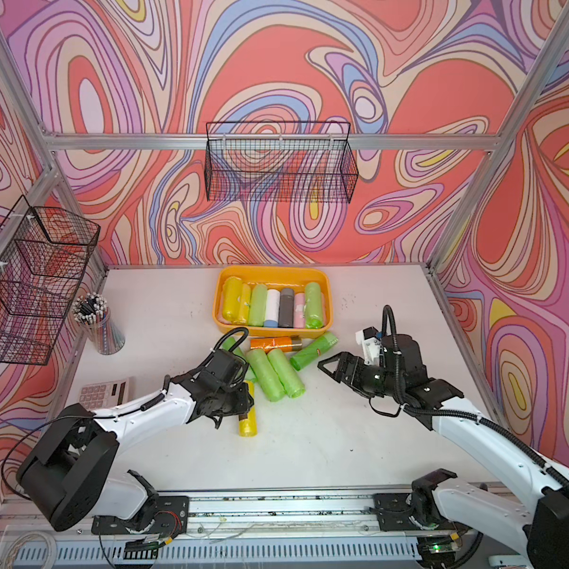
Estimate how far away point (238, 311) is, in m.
1.03
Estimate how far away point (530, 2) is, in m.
0.72
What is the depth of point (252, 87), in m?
0.84
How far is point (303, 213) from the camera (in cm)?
111.3
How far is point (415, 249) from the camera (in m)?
1.22
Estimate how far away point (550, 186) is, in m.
0.77
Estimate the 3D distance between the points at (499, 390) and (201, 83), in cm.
111.5
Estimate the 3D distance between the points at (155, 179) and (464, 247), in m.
0.97
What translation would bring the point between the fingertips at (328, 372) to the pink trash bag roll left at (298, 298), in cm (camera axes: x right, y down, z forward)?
-3.9, -17.7, 24.4
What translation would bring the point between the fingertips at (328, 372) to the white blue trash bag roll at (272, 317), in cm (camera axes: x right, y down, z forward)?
-12.3, -11.9, 20.1
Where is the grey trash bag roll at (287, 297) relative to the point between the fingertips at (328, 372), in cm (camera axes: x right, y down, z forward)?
-7.4, -18.0, 26.1
